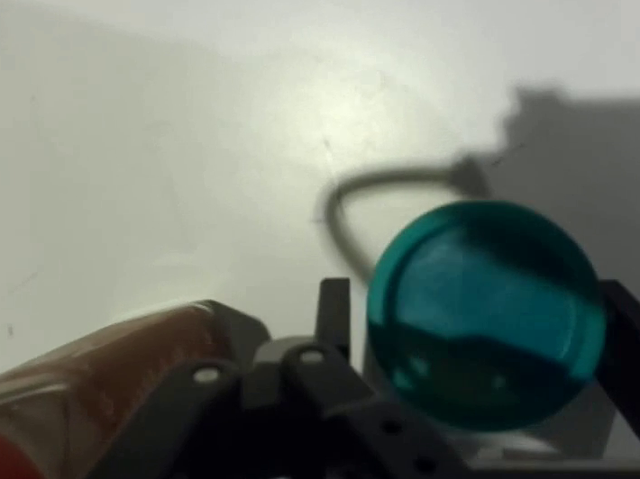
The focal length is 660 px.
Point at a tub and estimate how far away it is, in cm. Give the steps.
Position in the image: (488, 316)
Opposite edges: (367, 316), (606, 316)
Span in pixels = 606 - 367 = 239 px
True span ≈ 5.1 cm
Distance from the camera = focal length · true span / span in pixels = 660 · 5.1 / 239 = 14.1 cm
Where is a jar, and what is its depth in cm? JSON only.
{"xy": [32, 425], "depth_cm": 13.1}
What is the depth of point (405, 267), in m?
0.14
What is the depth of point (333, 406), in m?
0.10
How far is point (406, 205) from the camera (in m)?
0.20
